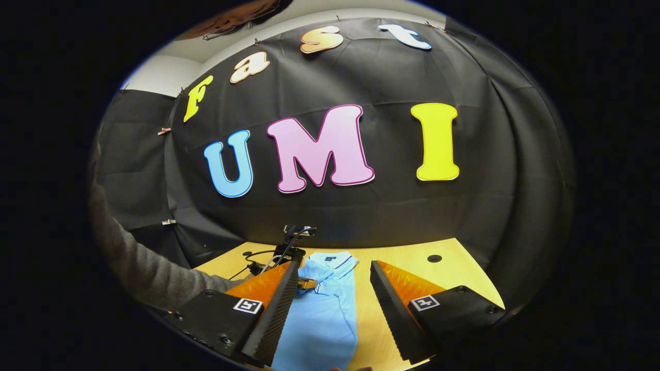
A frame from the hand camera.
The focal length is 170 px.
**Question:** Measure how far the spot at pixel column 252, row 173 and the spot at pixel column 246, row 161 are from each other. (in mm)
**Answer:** 61

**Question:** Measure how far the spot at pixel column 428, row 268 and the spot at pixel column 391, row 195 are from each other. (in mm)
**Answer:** 324

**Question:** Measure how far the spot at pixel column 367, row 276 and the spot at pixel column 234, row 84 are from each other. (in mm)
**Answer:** 1080

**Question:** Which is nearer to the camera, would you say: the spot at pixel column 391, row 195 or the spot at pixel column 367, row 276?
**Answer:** spot at pixel column 367, row 276

